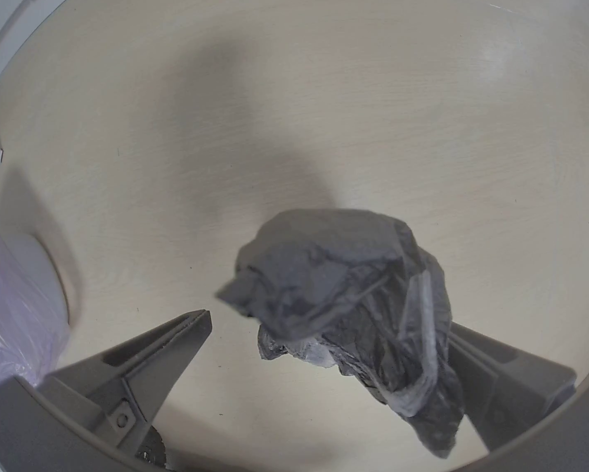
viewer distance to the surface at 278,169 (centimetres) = 18
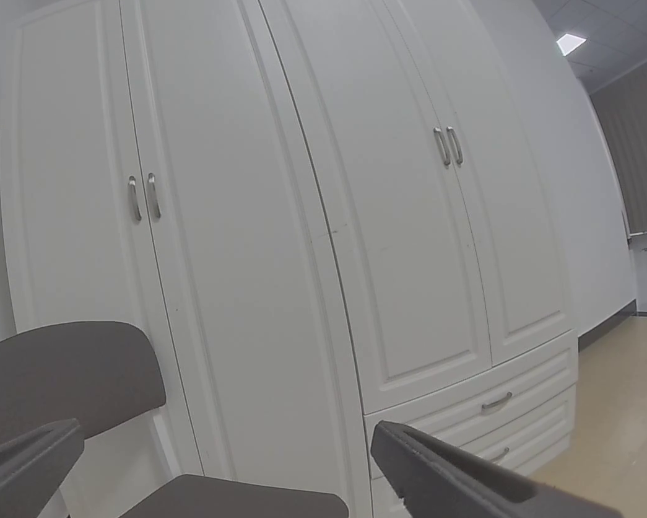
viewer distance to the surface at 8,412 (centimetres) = 28
